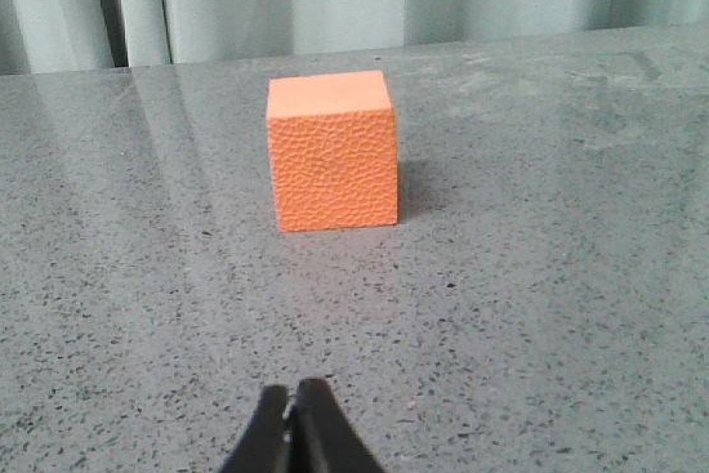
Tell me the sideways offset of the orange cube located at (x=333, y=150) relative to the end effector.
Right: 0.6 in

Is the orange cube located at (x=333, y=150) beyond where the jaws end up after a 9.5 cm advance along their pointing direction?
Yes

